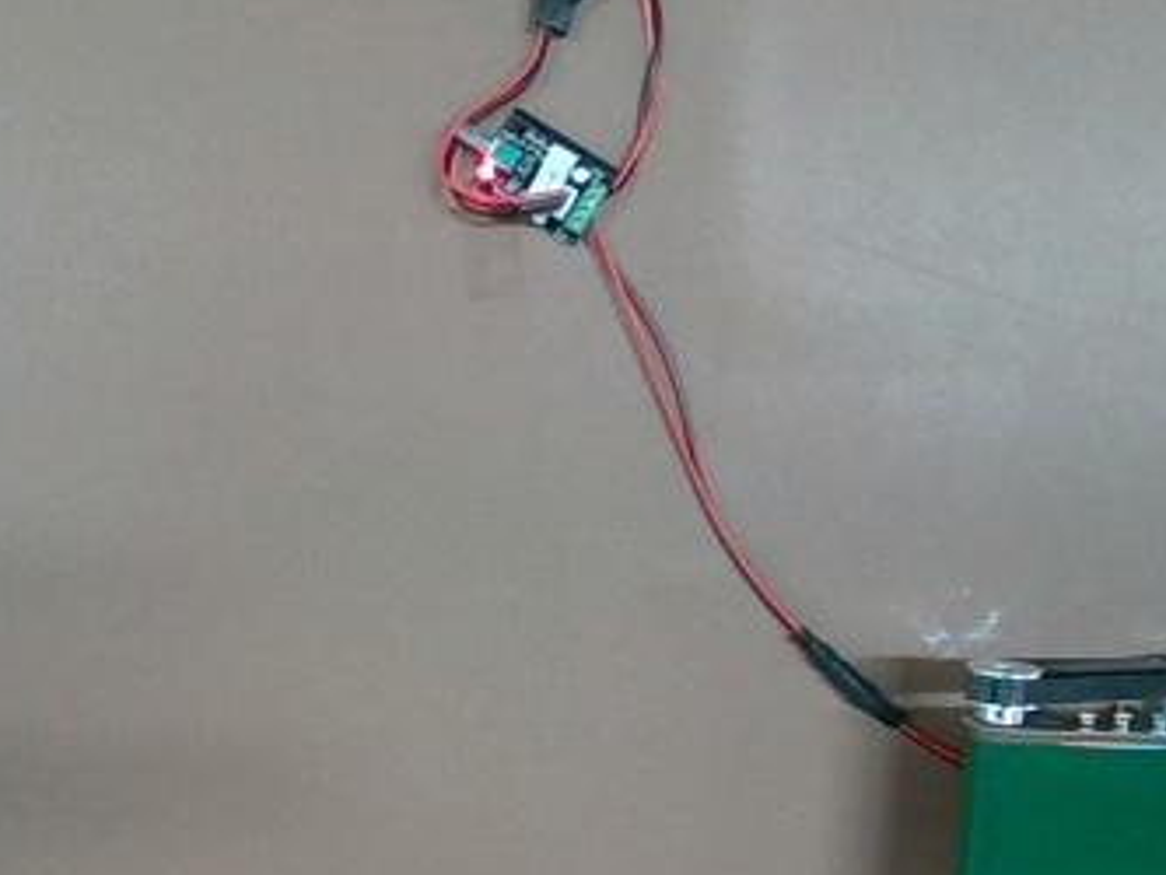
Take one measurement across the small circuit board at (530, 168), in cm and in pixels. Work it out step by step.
Actual size ≈ 4.9 cm
Endpoints: (491, 145), (596, 209)
Apparent size = sqrt((596 - 491)^2 + (209 - 145)^2) = 123 px
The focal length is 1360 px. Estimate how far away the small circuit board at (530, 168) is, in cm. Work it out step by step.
Depth = focal length * actual size / apparent size = 1360 * 4.9 / 123 = 54.2 cm
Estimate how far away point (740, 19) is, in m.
0.540
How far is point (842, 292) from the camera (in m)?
0.557
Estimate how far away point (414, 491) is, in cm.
57.2
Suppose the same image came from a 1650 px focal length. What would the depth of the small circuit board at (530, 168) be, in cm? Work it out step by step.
Depth = focal length * actual size / apparent size = 1650 * 4.9 / 123 = 65.7 cm
